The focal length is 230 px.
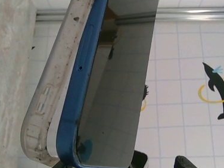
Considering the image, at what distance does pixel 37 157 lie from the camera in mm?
87

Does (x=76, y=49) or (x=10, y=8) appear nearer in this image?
(x=76, y=49)

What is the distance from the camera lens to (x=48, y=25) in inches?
30.75

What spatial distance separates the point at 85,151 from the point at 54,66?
3.5 cm

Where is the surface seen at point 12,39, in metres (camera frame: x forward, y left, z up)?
(0.563, 0.237, 0.105)

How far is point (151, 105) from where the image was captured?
686 millimetres

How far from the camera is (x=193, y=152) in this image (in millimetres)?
638

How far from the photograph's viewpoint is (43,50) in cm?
75.5

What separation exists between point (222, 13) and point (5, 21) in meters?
0.635

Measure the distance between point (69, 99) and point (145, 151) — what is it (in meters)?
0.599

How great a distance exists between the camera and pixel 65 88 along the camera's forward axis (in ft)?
0.289

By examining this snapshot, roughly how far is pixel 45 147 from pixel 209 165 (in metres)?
0.647

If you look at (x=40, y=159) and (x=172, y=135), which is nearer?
(x=40, y=159)

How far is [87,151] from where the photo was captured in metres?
0.091

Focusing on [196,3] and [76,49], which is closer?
[76,49]

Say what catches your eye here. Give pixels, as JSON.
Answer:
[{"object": "phone", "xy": [120, 64]}]

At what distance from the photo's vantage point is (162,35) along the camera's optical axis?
753 millimetres

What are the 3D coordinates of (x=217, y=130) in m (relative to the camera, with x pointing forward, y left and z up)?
(0.654, -0.301, -0.132)
